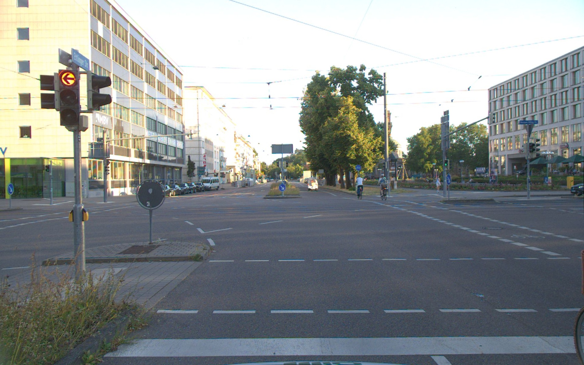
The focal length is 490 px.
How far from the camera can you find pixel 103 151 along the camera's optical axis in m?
45.8

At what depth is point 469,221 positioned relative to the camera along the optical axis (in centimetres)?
1728

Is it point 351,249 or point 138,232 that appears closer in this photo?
point 351,249

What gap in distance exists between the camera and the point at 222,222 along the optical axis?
58.6 ft

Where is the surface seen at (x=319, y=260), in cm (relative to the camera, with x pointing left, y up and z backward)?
(-46, -155, -985)

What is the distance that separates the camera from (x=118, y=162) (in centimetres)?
6298

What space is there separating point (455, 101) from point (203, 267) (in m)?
20.8

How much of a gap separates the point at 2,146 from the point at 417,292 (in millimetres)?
56149

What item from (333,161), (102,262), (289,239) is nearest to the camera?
(102,262)

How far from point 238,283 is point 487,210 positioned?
16.3 meters

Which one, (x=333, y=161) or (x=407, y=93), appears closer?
(x=407, y=93)

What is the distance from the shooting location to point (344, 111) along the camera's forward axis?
59222 mm

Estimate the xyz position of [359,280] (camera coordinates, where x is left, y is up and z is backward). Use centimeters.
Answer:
(-101, -153, -781)

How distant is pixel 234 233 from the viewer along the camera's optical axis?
47.5 feet

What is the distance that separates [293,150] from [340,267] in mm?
37542

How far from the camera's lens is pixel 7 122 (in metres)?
52.2

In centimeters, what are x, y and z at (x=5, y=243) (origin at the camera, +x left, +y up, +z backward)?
(825, -172, -1391)

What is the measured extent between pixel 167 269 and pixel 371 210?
1511 centimetres

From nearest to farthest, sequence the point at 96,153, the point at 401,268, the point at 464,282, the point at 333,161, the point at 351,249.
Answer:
the point at 464,282 → the point at 401,268 → the point at 351,249 → the point at 96,153 → the point at 333,161

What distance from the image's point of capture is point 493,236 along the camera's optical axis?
1346cm

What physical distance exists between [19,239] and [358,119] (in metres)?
56.3

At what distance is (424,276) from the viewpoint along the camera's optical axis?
8164 millimetres

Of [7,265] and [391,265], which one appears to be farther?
[7,265]
